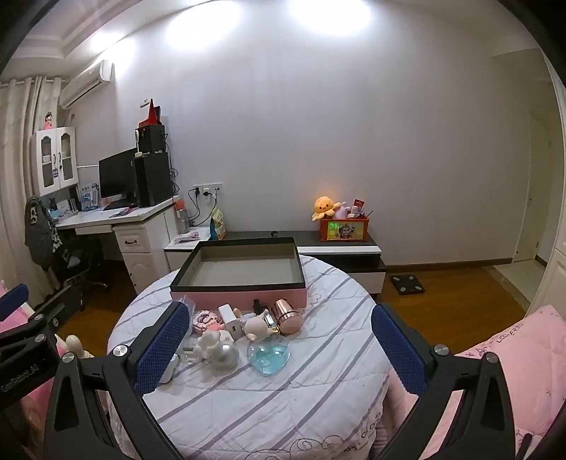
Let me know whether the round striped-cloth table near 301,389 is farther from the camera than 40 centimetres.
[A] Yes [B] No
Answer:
B
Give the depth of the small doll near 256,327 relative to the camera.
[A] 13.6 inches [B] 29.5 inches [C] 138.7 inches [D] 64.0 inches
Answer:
A
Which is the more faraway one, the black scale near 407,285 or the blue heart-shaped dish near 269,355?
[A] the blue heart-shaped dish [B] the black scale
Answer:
B
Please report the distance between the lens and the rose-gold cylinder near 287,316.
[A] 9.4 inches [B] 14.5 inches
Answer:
B
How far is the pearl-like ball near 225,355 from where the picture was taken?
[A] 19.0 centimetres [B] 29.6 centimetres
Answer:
B
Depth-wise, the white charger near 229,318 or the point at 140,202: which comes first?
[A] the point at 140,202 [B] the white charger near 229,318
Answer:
B
